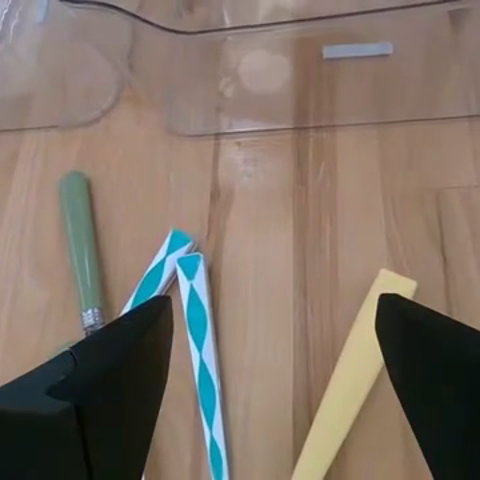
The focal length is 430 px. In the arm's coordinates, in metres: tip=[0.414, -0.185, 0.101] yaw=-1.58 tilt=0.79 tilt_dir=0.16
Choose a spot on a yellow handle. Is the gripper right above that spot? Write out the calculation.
Yellow handle: pixel (352, 380)
Where the gripper would land: (293, 374)
Gap right in the image: about 0.027 m
Gap up in the image: about -0.004 m
Image right, in the arm's axes = (cos(yaw), sin(yaw)) = (cos(-1.58), sin(-1.58)) = (-0.009, -1.000)
Image up, in the arm's axes = (-sin(yaw), cos(yaw)) = (1.000, -0.009)
Move = gap right * image right + gap up * image up = 0.027 * (-0.009, -1.000) + (-0.004) * (1.000, -0.009) = (-0.004, -0.027) m
Goal = tip + move = (0.414, -0.185) + (-0.004, -0.027) = (0.410, -0.212) m
Length of the move = sqrt((-0.004)^2 + (-0.027)^2) = 0.027 m
Lined up (within 0.02 m)? 0.027 >= 0.02, so no
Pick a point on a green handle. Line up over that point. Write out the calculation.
Green handle: pixel (79, 247)
Where the gripper would land: (293, 374)
Gap right in the image: about -0.119 m
Gap up in the image: about 0.074 m
Image right, in the arm's axes = (cos(yaw), sin(yaw)) = (cos(-1.58), sin(-1.58)) = (-0.009, -1.000)
Image up, in the arm's axes = (-sin(yaw), cos(yaw)) = (1.000, -0.009)
Move = gap right * image right + gap up * image up = -0.119 * (-0.009, -1.000) + 0.074 * (1.000, -0.009) = (0.075, 0.118) m
Goal = tip + move = (0.414, -0.185) + (0.075, 0.118) = (0.489, -0.067) m
Length of the move = sqrt(0.075^2 + 0.118^2) = 0.140 m
Lined up before the move (within 0.02 m)? 0.140 >= 0.02, so no
